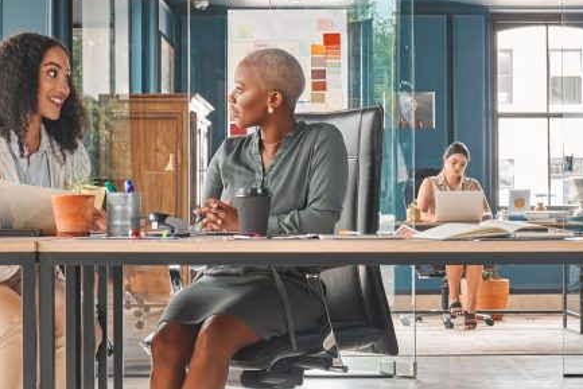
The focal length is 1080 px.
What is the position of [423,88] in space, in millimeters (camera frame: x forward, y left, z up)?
(10389, -1276, 1026)

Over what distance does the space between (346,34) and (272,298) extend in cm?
323

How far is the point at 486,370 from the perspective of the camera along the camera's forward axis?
5.83 metres

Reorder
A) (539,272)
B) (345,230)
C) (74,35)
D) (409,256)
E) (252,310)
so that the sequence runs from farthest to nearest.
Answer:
(539,272), (74,35), (345,230), (252,310), (409,256)

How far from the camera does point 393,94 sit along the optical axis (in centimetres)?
582

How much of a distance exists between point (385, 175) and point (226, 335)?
3.19 meters

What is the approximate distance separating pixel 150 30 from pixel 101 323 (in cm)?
337

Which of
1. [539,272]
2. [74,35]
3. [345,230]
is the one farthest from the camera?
[539,272]

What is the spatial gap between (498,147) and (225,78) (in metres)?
4.98

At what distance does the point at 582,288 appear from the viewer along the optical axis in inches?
245

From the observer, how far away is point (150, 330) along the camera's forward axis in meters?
5.77

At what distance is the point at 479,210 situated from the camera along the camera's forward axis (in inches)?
94.2

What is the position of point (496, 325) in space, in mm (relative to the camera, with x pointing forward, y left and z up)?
(8465, -1621, -1034)

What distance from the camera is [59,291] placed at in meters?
3.07

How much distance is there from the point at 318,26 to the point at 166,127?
3.25 feet

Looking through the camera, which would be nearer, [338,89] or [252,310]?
[252,310]

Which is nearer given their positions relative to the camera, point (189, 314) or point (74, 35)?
point (189, 314)

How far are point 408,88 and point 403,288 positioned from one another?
1.10 metres

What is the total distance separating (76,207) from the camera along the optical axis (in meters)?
2.22

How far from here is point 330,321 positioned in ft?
10.0

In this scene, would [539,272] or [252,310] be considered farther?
[539,272]

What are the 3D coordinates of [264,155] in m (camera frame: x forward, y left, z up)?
(3.19, 0.08, 0.12)

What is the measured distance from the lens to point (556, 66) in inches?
240
